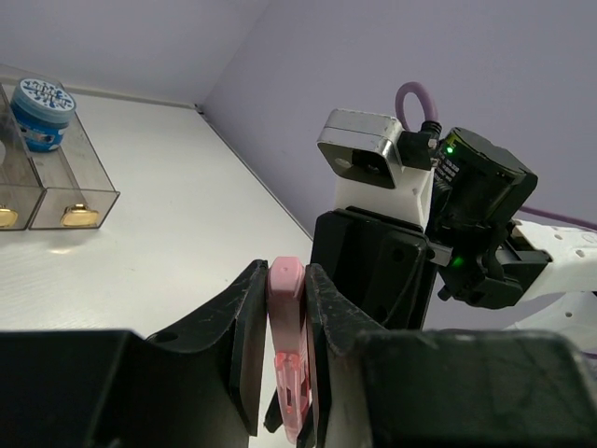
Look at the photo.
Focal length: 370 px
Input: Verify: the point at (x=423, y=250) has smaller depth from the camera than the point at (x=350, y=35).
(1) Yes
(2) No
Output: 1
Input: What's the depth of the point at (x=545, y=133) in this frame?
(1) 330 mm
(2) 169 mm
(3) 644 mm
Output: 3
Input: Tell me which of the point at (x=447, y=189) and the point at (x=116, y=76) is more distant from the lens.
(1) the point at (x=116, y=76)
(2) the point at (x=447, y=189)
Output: 1
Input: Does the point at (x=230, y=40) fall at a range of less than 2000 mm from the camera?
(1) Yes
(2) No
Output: 1
